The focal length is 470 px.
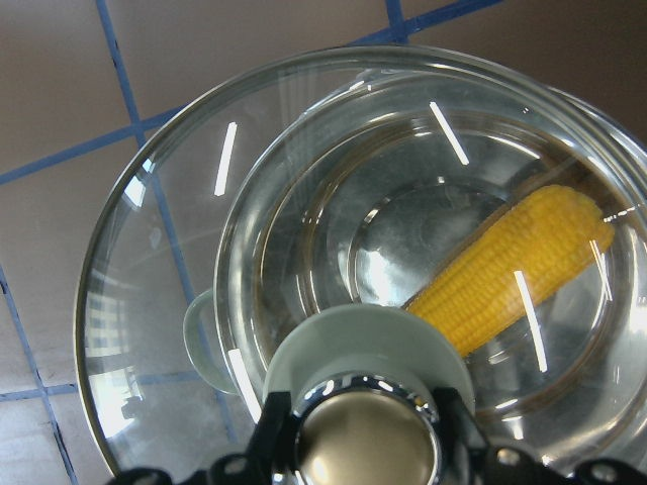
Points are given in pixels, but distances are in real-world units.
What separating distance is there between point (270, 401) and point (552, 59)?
0.935 ft

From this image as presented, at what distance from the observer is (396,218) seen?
0.29 meters

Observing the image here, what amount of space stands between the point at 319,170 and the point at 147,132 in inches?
9.05

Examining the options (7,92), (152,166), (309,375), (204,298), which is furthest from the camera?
(7,92)

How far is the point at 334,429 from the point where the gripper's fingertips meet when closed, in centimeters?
3.2

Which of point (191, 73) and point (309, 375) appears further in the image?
point (191, 73)

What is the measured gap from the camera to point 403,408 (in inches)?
5.11

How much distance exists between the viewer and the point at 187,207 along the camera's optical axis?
372mm

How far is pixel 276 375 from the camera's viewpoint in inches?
6.36

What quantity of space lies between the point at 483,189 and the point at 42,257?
0.45 meters

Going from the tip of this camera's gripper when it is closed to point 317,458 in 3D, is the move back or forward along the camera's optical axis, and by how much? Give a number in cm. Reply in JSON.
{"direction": "back", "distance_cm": 3.0}

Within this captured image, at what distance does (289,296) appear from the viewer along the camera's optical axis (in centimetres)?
28.9

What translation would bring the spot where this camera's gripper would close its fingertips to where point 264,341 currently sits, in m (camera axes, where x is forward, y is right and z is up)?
(0.117, -0.050, 0.000)

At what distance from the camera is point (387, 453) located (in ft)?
0.42

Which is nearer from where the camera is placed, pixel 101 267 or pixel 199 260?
pixel 101 267

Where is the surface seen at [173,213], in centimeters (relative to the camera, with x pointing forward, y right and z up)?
(37.6, -12.6, 2.1)

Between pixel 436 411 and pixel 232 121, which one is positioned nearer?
pixel 436 411

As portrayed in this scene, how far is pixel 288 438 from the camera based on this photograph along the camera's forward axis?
0.14 meters

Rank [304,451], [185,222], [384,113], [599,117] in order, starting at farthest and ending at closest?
[185,222] > [384,113] > [599,117] > [304,451]

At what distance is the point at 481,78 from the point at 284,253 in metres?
0.15

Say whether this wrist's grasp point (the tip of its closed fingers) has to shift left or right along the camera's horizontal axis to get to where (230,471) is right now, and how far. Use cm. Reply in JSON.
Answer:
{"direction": "left", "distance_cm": 3.3}

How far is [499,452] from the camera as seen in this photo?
0.366 ft

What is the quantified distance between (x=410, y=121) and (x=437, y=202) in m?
0.06

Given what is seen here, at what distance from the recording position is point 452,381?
158 mm

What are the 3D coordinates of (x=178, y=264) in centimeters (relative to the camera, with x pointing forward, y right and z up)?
(39.2, -12.7, -2.1)

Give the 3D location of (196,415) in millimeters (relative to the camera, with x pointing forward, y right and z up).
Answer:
(433, -123, -164)

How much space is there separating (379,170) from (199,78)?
20.4 cm
